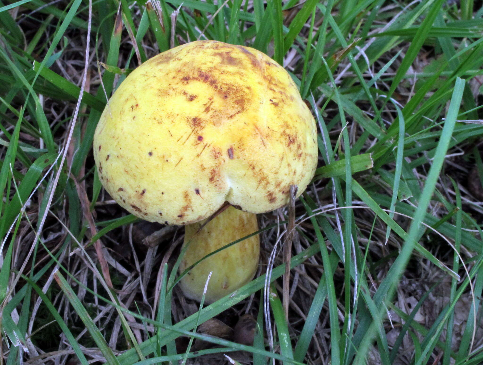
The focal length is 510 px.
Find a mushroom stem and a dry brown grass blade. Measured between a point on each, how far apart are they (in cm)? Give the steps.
Mushroom stem: at (223, 260), depth: about 24.8 cm
Dry brown grass blade: at (289, 249), depth: about 23.3 cm
Difference across the image: about 3.1 cm
Depth difference = 24.8 - 23.3 = 1.5 cm
Straight-line distance = sqrt(difference across the image^2 + depth difference^2) = sqrt(3.1^2 + 1.5^2) = 3.4 cm
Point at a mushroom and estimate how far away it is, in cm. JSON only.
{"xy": [207, 152], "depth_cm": 19.6}
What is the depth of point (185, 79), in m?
0.201
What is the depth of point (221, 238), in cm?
24.5
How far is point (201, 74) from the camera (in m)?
0.203
